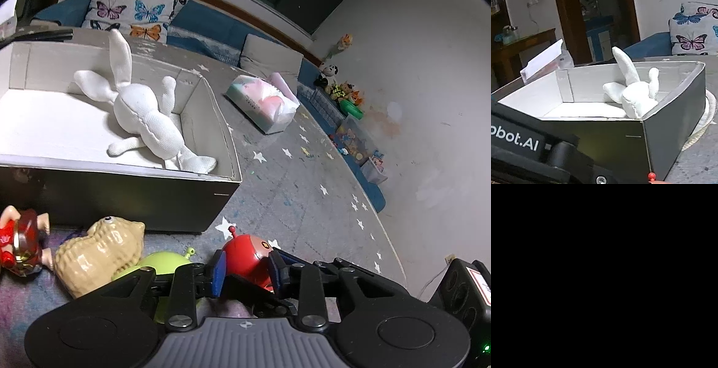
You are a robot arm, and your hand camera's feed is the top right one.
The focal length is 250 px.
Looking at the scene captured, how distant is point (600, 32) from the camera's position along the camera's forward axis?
359.7cm

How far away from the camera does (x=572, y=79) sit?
18.38 inches

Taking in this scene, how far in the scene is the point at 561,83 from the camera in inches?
19.03

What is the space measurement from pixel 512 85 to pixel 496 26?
2.94 m

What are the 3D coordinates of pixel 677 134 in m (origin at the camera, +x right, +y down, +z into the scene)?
(0.071, 0.041, 0.236)

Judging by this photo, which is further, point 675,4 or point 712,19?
point 675,4

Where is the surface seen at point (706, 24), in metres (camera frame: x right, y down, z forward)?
(0.664, -0.498, 1.593)

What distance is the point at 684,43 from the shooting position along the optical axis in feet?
5.46

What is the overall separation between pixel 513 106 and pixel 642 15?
2.00 meters

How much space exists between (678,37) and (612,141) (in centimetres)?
164.5

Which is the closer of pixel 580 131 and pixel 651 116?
pixel 651 116

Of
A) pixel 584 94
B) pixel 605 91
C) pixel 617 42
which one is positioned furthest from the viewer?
pixel 617 42

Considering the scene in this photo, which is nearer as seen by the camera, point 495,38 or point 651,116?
point 651,116

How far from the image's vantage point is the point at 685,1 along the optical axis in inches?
77.81

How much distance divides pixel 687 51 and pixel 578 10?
5.363 feet

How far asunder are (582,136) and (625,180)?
4.16 inches

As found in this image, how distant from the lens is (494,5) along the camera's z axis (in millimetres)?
3240

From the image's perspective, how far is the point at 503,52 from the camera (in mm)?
2279

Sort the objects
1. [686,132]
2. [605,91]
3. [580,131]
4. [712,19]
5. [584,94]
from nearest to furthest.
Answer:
[580,131] → [686,132] → [605,91] → [584,94] → [712,19]

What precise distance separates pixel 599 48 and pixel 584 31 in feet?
2.19

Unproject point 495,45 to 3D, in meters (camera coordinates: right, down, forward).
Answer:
(-1.550, -0.723, 3.311)

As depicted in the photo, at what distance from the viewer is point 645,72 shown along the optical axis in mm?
379

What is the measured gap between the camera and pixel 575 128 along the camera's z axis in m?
0.22
